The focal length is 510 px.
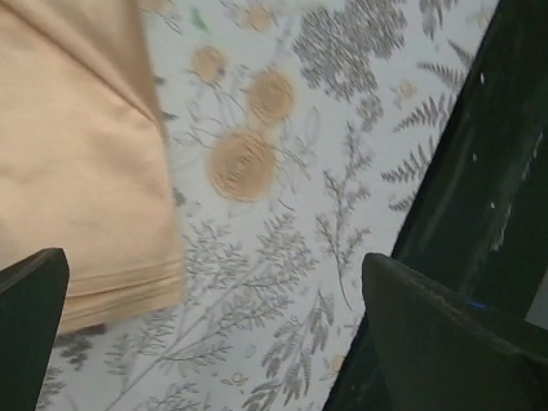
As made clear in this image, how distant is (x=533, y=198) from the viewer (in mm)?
372

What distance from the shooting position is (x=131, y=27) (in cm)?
22.3

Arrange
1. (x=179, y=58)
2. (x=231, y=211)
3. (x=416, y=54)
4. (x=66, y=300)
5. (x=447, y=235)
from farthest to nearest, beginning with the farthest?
(x=447, y=235), (x=416, y=54), (x=231, y=211), (x=179, y=58), (x=66, y=300)

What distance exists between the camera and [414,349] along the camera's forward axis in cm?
11.5

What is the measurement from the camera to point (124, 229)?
0.231 meters

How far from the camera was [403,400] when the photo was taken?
4.78 inches

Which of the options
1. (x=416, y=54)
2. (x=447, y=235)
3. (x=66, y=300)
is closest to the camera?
(x=66, y=300)

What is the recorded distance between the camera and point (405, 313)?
0.120 metres

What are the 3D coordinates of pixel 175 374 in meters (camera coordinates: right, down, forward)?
(-0.055, 0.093, 0.275)

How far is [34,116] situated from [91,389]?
143 millimetres

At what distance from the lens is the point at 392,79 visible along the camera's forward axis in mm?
315

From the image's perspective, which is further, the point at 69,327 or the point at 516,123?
the point at 516,123

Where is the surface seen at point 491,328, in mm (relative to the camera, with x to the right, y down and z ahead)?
(38, 22, 93)

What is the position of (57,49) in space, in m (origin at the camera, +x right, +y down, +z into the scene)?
(-0.096, -0.069, 0.214)

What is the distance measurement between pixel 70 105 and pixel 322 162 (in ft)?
0.478

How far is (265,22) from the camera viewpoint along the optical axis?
27.7cm

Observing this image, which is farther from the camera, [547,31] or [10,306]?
[547,31]

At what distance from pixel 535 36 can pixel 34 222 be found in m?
0.339

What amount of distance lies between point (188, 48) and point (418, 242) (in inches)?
7.39

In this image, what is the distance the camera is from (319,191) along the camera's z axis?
30.1 cm

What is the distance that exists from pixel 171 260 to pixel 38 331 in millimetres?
125

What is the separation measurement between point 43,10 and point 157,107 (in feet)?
0.213

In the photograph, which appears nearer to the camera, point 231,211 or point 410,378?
point 410,378
